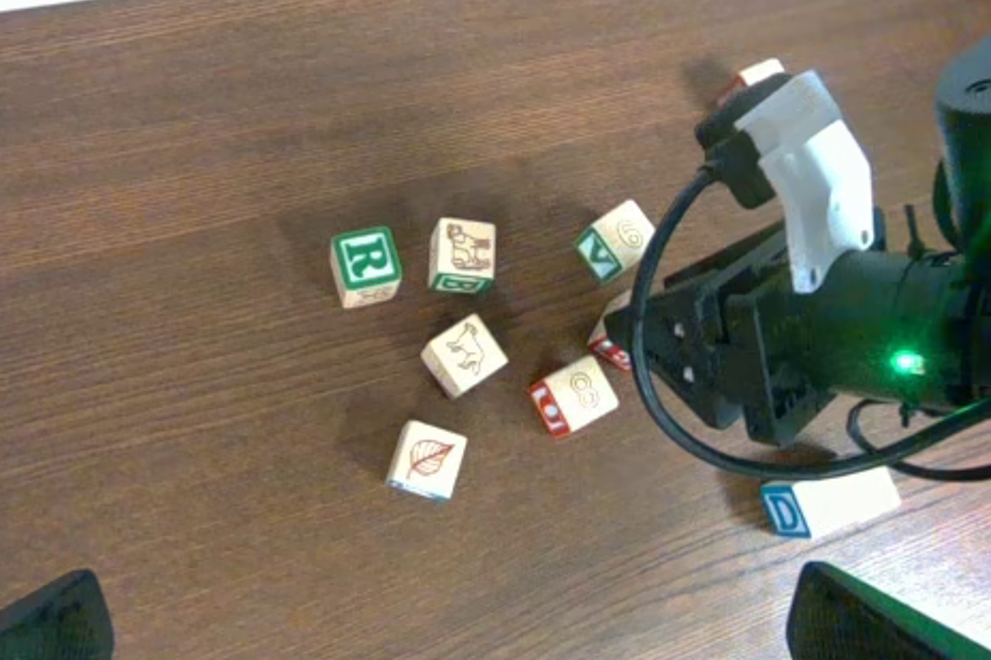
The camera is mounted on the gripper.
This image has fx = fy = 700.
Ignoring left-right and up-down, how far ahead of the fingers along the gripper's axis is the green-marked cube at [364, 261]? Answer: 26.4 cm
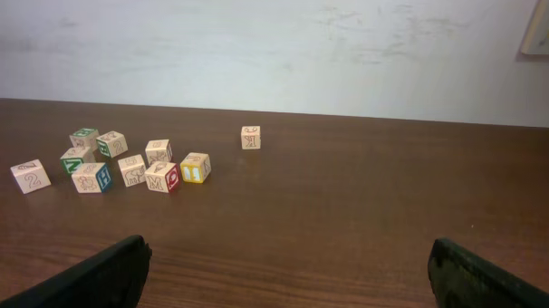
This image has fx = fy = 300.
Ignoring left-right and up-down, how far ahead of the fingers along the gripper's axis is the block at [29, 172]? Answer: 26.0 cm
